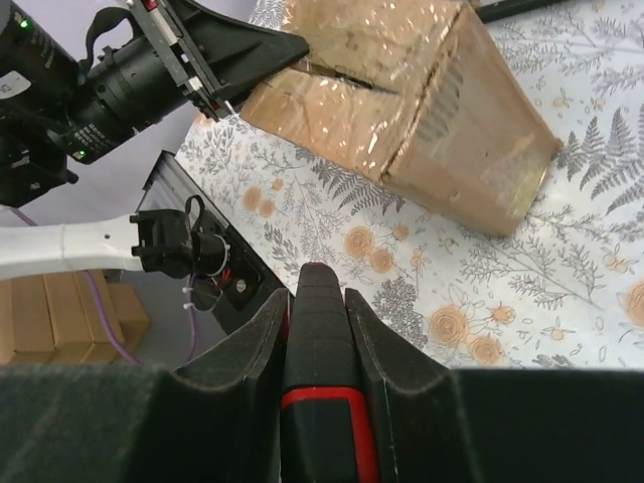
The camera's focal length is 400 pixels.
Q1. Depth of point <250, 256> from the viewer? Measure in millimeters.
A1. 601 mm

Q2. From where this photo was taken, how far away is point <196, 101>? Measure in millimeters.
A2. 297 mm

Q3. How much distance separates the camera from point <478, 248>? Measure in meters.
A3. 0.399 m

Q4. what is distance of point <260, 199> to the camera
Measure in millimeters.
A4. 608 mm

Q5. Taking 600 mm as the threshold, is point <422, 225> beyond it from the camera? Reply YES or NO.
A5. NO

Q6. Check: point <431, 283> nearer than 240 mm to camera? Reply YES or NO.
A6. NO

